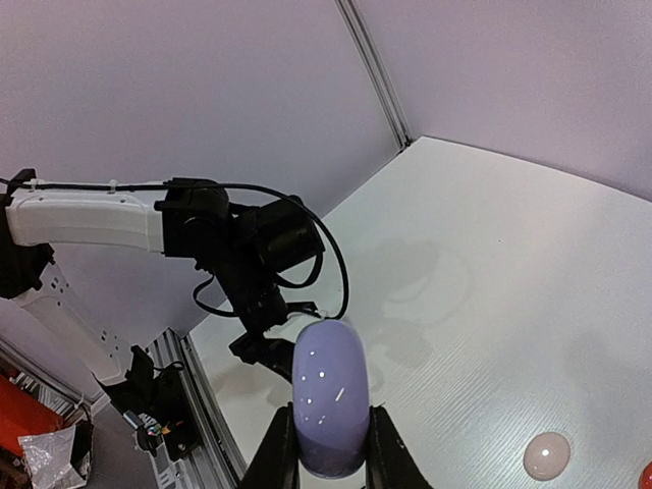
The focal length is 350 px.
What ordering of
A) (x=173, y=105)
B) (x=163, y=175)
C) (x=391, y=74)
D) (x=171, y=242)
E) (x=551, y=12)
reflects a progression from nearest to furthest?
(x=171, y=242)
(x=551, y=12)
(x=173, y=105)
(x=163, y=175)
(x=391, y=74)

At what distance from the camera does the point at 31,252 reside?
30.6 cm

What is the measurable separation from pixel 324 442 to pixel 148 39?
0.646m

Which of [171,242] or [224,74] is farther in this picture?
[224,74]

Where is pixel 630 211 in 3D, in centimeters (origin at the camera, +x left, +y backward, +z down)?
(-46.8, -39.5, -5.0)

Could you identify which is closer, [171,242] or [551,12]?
[171,242]

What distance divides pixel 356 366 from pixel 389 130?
82.1 cm

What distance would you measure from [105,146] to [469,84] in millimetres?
672

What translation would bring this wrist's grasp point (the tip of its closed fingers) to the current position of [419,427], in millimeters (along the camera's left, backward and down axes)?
(-104, -261, 159)

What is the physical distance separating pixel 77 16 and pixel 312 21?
1.498 ft

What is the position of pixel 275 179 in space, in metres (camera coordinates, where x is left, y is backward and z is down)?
(0.109, -0.719, -0.134)

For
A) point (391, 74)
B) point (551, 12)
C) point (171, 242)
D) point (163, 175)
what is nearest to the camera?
point (171, 242)

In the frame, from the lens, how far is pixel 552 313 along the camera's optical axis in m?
0.370

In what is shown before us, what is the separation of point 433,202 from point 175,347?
58.7 cm

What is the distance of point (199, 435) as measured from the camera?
464mm

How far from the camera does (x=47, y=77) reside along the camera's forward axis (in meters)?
0.404

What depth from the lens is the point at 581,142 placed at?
1.482 ft

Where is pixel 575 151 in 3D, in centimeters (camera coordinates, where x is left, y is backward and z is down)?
(-42.1, -47.5, -15.7)

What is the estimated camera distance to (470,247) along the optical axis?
50.8 centimetres

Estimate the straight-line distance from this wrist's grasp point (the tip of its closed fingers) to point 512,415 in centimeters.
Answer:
32.8

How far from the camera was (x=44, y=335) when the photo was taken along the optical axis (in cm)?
53.7

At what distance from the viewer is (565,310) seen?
0.362 metres

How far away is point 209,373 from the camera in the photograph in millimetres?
561

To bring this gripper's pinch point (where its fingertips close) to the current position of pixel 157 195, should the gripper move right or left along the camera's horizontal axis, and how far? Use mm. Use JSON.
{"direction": "left", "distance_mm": 170}

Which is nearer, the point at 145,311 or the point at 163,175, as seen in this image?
the point at 163,175

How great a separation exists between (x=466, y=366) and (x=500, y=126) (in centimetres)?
45.3

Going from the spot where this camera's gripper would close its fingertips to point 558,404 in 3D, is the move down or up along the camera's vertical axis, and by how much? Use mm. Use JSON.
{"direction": "down", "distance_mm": 123}
